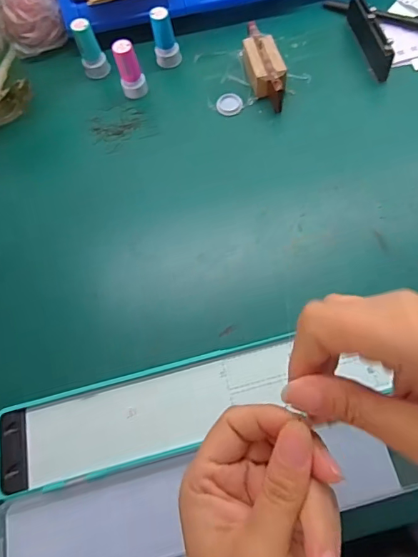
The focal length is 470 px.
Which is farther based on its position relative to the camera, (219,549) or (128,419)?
(128,419)

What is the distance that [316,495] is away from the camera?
0.731 feet

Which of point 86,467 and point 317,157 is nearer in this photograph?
point 86,467

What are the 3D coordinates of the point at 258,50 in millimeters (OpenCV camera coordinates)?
(47, -215, 410)

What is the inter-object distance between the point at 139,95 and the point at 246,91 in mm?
105

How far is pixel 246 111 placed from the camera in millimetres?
427

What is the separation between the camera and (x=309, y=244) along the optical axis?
0.377 metres

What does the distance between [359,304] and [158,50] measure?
35.1cm

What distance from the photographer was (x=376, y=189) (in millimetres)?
385

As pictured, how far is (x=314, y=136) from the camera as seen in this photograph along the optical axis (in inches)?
16.06

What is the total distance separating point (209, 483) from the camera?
24.5 centimetres

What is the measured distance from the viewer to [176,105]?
17.22 inches

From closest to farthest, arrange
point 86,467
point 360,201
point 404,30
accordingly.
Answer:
point 86,467 → point 360,201 → point 404,30

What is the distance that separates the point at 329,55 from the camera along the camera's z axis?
437mm

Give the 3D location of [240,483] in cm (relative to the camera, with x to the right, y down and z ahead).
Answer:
(1.6, 9.8, 24.8)

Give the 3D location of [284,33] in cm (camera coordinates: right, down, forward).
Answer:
(7.9, -25.5, 45.0)

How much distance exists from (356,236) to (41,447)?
278 millimetres

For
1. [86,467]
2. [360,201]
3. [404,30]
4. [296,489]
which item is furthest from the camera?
[404,30]

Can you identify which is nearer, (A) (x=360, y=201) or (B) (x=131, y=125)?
(A) (x=360, y=201)

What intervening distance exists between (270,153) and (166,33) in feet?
0.499

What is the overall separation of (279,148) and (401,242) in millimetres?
134

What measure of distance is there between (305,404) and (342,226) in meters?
0.200

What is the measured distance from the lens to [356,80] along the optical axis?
0.426 meters
